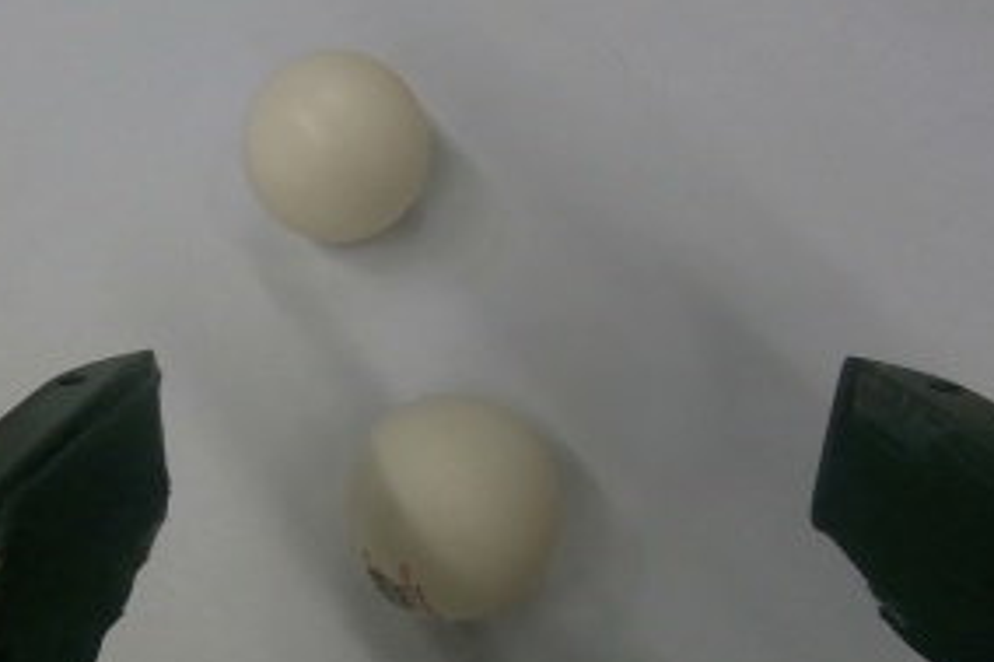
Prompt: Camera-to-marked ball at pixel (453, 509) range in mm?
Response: about 123mm

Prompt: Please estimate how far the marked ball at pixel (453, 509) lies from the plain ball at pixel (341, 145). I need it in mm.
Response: about 72mm

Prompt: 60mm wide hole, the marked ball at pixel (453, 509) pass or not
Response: yep

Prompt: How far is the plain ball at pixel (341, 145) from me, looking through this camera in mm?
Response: about 146mm

